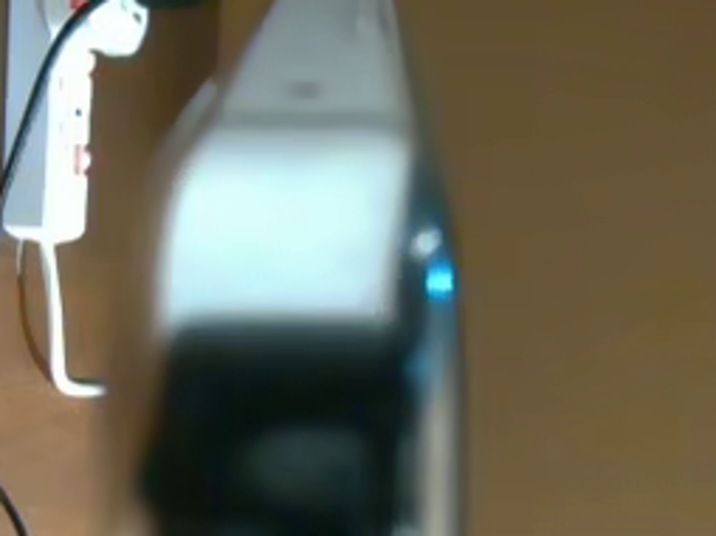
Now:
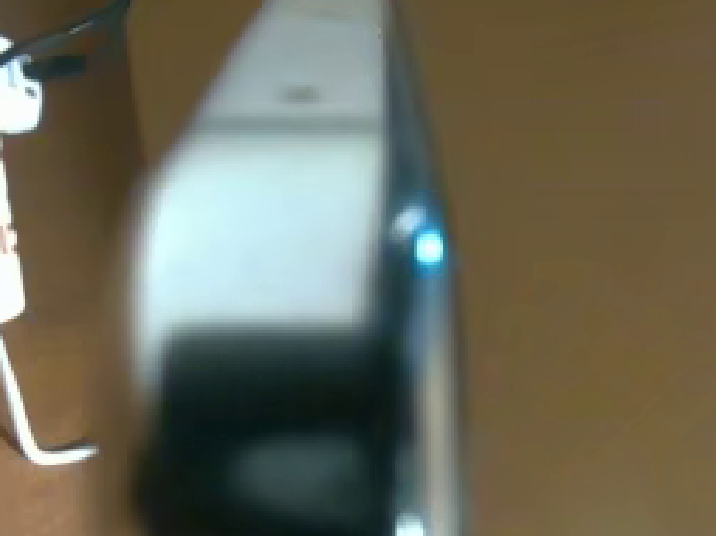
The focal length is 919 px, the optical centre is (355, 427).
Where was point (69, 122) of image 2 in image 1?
[167, 53]
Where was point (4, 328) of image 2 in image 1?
[59, 250]
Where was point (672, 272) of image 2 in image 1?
[715, 331]
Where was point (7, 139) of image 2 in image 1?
[101, 59]
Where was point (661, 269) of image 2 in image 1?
[705, 326]
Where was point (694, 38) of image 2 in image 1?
out of view
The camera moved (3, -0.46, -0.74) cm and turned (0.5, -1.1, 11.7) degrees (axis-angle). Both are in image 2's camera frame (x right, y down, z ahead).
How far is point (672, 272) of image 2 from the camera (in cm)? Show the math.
In image 1: (715, 331)
Lens distortion: small
Corrected for the turn = (715, 331) rotated by (-0.5, 1.1, -11.7) degrees = (709, 265)
Disparity in x = 709 - 672 = 37 px
Pixels from centre = 709 - 355 = 354 px
Depth = (focal length * move right - pixels from centre * move ahead) / disparity = (919 * 3 - 354 * (-0.74)) / 37 = (2757 - (-261.96)) / 37 = 3018.96 / 37 = 81.6 cm
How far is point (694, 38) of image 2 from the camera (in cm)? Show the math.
In image 1: out of view, so can't triangulate
Depth by eye ≈ 80.7 cm
